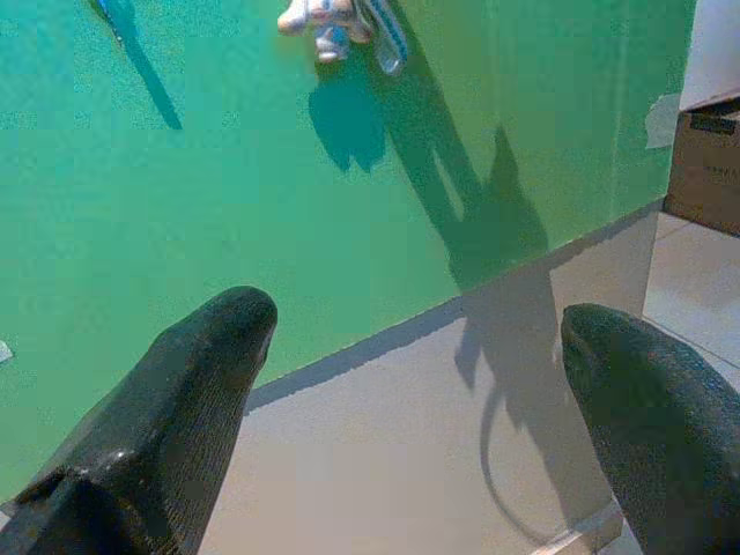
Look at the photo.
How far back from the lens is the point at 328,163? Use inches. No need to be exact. 11
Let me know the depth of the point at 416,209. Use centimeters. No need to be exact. 32
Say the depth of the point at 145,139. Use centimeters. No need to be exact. 24
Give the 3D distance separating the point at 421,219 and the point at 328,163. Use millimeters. 81
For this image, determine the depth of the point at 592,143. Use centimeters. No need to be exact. 37
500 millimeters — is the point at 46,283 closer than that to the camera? Yes
